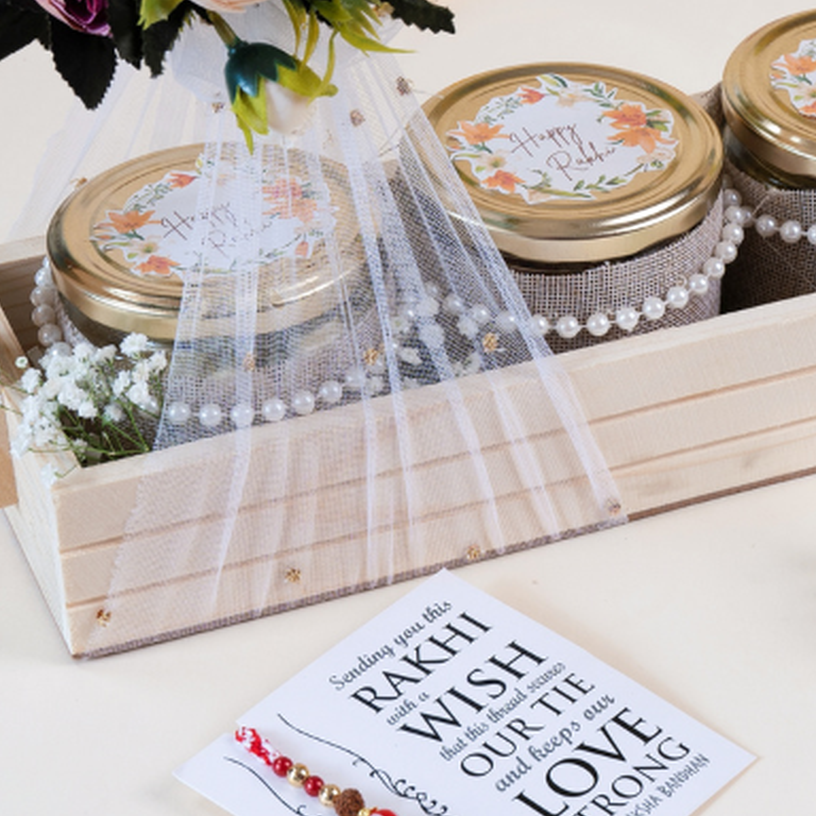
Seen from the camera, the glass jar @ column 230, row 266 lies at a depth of 28.3 inches.
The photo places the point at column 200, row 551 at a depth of 28.6 inches.
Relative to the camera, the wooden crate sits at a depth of 29.6 inches.
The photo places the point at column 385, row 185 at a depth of 28.6 inches.
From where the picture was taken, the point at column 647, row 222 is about 29.2 inches away.
